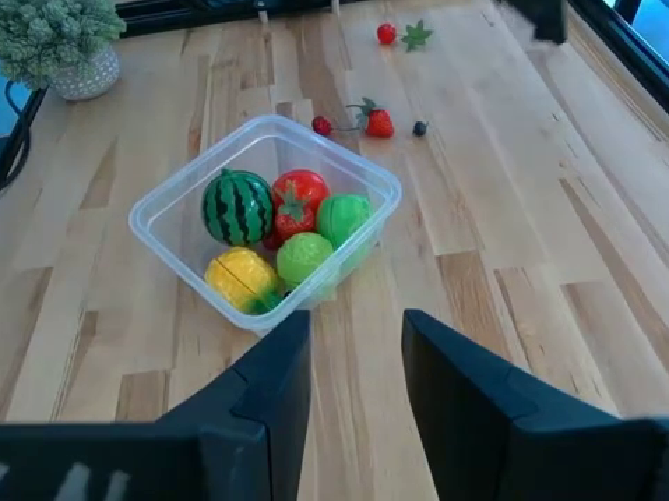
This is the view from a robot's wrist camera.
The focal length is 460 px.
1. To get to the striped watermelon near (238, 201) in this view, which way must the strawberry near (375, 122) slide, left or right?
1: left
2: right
1: left
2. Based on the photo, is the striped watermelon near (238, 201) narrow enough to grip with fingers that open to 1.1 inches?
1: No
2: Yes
1: No
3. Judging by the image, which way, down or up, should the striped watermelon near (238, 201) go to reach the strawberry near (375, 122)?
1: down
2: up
2: up
